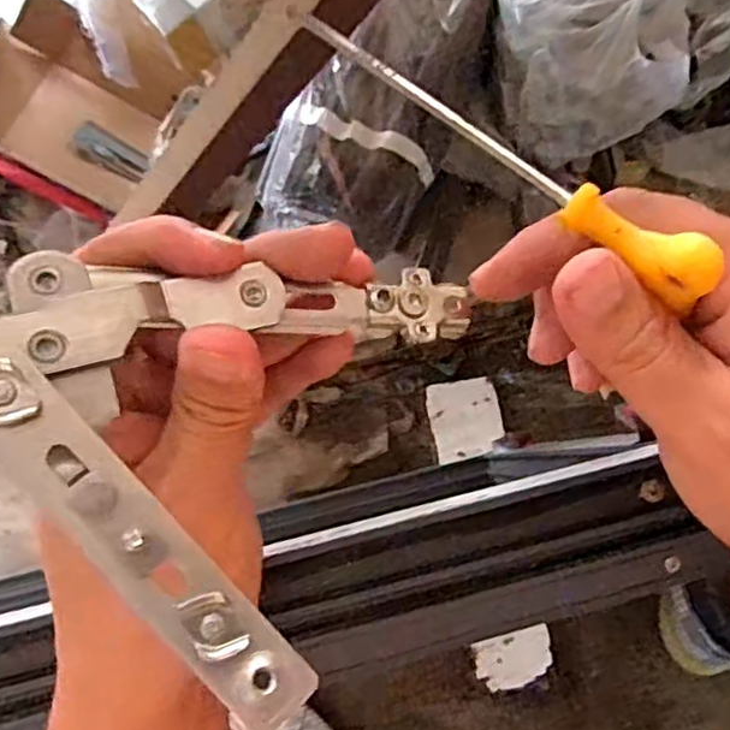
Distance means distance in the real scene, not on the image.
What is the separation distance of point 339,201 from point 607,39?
27.1cm

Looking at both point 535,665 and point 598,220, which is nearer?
point 598,220

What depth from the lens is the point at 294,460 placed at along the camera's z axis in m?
0.88

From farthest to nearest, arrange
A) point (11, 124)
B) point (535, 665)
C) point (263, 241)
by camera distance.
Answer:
point (11, 124) → point (535, 665) → point (263, 241)

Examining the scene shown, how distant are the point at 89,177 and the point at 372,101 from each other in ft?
1.50

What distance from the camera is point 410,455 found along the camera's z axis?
0.91 m

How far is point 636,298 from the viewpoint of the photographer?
201 mm

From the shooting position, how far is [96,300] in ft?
0.71

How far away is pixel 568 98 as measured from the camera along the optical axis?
635 mm

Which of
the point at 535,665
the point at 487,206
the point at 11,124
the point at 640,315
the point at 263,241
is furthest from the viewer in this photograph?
the point at 11,124

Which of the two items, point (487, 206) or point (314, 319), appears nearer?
point (314, 319)

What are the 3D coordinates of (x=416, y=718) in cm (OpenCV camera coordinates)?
(5.5, 37.7, 80.2)

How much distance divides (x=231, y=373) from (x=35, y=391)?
0.163 feet

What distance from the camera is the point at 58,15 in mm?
938

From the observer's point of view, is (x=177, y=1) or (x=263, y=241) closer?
(x=263, y=241)

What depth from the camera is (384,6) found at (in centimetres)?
65.9

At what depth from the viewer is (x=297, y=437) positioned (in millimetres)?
905

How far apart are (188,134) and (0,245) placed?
608 mm

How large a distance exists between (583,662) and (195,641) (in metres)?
0.73

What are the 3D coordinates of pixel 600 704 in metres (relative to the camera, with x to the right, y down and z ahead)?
(0.257, 0.370, 0.807)

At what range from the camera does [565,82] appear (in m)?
0.63

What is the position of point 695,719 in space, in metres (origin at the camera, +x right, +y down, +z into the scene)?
(0.359, 0.385, 0.796)

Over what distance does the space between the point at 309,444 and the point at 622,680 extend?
1.432 feet
